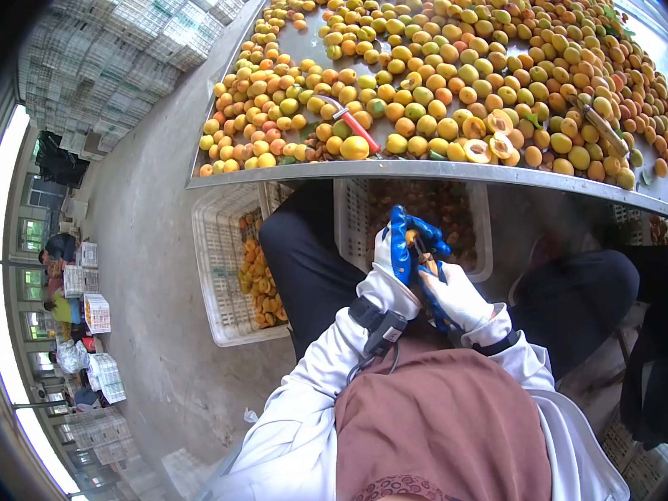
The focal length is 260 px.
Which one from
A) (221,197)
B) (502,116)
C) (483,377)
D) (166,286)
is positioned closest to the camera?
(483,377)

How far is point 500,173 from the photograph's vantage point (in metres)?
0.307

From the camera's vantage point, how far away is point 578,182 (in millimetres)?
249

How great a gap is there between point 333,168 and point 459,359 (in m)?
0.362

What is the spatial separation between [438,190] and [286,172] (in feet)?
1.594

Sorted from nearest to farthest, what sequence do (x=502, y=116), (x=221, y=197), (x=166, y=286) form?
(x=502, y=116) < (x=221, y=197) < (x=166, y=286)

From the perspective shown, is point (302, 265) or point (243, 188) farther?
point (243, 188)

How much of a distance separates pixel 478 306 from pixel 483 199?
27.3 centimetres

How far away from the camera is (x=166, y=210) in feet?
4.545

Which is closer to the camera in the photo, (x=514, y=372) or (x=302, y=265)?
(x=514, y=372)

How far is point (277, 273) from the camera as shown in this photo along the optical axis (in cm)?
46.9

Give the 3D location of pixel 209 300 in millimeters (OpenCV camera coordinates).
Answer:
(-433, 169, 799)

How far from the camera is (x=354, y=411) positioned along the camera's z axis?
0.813ft

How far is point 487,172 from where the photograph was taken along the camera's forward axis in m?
0.318

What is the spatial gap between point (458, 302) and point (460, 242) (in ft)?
1.090

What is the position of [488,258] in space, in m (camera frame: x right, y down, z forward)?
(0.323, 0.017, 0.469)

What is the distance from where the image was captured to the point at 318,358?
1.197 ft

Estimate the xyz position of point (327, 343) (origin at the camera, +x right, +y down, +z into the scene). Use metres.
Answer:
(-0.011, 0.141, 0.374)

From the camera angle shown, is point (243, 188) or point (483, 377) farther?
point (243, 188)

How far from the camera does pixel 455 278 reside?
0.335 metres

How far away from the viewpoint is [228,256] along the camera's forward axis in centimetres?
94.7

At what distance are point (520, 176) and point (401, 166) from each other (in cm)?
19.0

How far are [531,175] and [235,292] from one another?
967 mm
